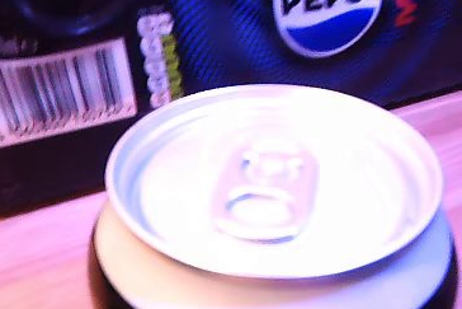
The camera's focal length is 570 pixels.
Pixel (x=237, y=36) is 6.3 centimetres above the table.
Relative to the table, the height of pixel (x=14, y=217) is 0.0 centimetres.
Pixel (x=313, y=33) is 5.6 centimetres above the table.
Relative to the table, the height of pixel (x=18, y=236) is 0.0 centimetres.
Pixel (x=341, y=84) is 2.6 centimetres above the table.
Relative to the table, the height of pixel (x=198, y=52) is 5.9 centimetres.
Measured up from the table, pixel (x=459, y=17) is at 4.7 centimetres.
